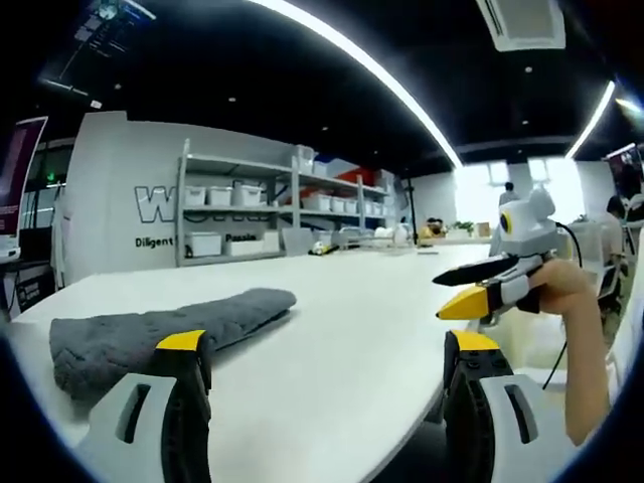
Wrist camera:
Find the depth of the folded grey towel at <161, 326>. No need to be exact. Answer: 15 cm
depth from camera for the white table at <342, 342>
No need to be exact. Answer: 23 cm
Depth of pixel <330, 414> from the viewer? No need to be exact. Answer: 12 cm
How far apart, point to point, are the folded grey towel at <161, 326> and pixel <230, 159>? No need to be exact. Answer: 253 cm
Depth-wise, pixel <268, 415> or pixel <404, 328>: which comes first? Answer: pixel <268, 415>
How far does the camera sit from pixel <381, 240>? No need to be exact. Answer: 121 cm
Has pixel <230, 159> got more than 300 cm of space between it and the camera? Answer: no
